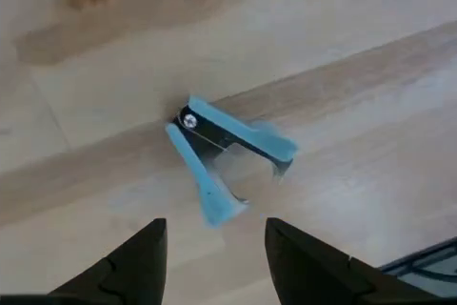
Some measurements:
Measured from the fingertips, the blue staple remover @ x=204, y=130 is 4.1 cm away.
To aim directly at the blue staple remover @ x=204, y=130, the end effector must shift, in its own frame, up.
